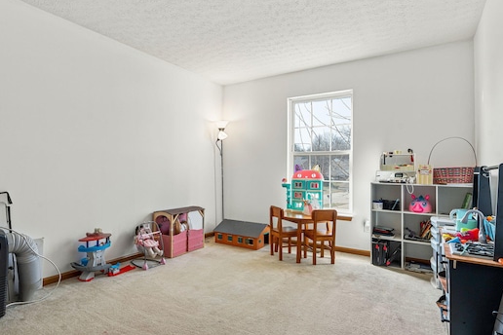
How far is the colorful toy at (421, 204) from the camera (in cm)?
382.8
